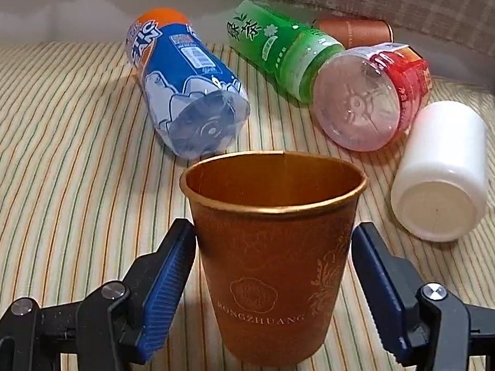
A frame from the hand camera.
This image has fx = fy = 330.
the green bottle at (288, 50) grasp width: 5.9 cm.
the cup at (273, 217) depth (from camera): 9.7 cm.
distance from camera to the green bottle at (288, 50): 28.0 cm.
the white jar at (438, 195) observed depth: 19.2 cm.
